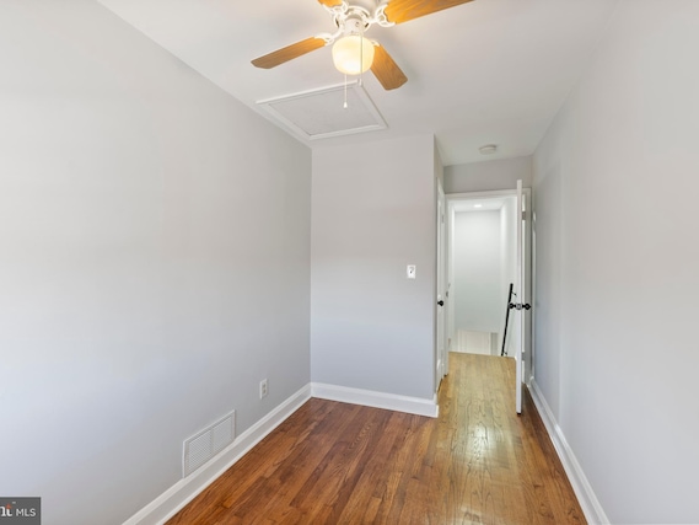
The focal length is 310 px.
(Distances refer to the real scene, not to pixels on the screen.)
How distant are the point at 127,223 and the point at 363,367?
2200 millimetres

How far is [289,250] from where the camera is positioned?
8.95ft

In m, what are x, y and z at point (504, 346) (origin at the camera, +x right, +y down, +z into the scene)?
(2.40, 1.30, 4.88)

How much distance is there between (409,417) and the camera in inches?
105

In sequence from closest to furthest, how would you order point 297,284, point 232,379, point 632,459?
point 632,459 < point 232,379 < point 297,284

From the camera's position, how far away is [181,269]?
172 cm

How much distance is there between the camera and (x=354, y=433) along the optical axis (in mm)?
2431

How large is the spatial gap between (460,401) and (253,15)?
3.24m

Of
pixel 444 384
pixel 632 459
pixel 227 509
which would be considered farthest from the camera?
pixel 444 384

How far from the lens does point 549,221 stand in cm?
248

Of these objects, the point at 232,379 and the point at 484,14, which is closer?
the point at 484,14

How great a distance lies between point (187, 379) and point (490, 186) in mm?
3277

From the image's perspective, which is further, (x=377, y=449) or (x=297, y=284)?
(x=297, y=284)

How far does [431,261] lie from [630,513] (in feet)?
5.95

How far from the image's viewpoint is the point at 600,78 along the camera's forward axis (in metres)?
1.55

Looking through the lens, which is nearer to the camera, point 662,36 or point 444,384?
point 662,36

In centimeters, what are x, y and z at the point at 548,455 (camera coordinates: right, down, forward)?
(135, 131, 213)

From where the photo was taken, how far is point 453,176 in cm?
356

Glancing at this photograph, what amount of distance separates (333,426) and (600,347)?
1912mm

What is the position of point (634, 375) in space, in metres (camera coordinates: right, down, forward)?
(1.12, 0.45, 1.24)

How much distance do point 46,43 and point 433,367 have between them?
2979mm

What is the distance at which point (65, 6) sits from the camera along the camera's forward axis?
1.23 meters

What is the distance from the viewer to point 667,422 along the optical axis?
1025mm
